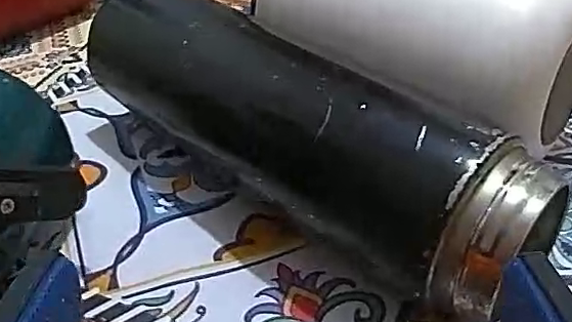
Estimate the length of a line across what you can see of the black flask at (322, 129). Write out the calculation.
Real size ~ 5.1 cm
Opposite edges: (285, 211), (350, 70)
Size in pixels = sqrt((350 - 285)**2 + (211 - 70)**2) = 155 px
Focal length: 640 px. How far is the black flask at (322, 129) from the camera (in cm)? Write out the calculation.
Distance from the camera = focal length * real size / size in pixels = 640 * 5.1 / 155 = 21.1 cm
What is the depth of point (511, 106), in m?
0.213
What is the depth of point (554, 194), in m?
0.167
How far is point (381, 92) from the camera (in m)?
0.202
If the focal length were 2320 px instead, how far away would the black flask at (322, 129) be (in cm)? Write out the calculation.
Distance from the camera = focal length * real size / size in pixels = 2320 * 5.1 / 155 = 76.3 cm
